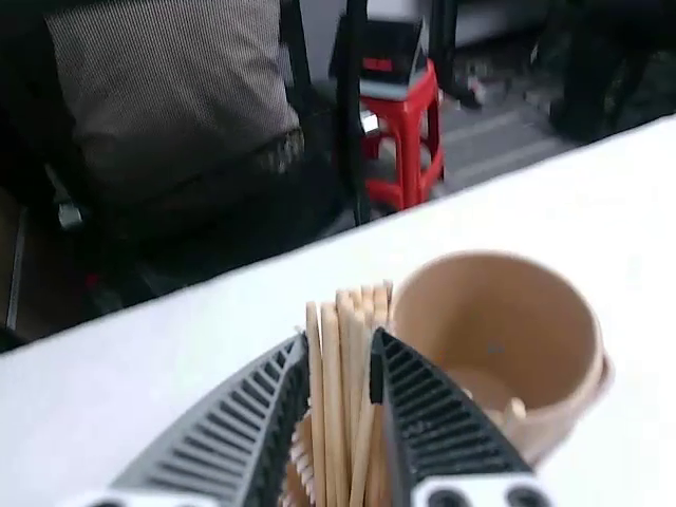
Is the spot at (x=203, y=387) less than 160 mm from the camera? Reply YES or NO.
NO.
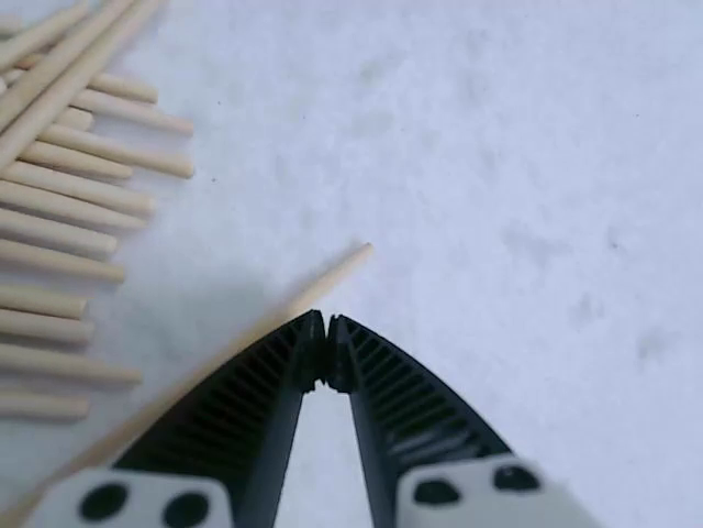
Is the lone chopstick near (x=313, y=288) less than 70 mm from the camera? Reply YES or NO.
NO.
